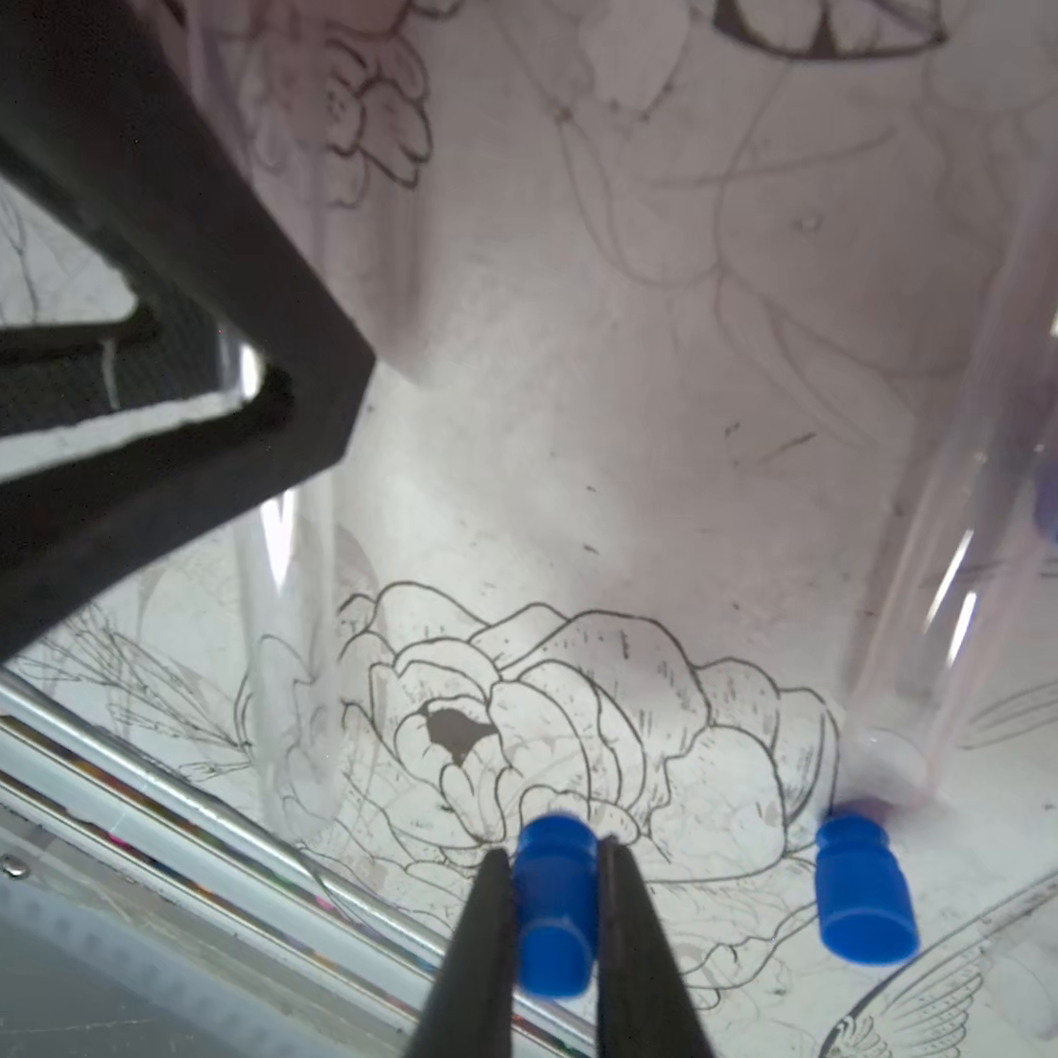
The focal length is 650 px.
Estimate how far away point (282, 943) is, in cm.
20.2
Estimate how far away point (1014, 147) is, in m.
0.069
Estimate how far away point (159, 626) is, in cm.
13.8
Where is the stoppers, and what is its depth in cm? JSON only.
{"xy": [866, 891], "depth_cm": 10.7}
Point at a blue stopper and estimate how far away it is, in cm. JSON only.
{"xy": [552, 912], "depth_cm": 8.6}
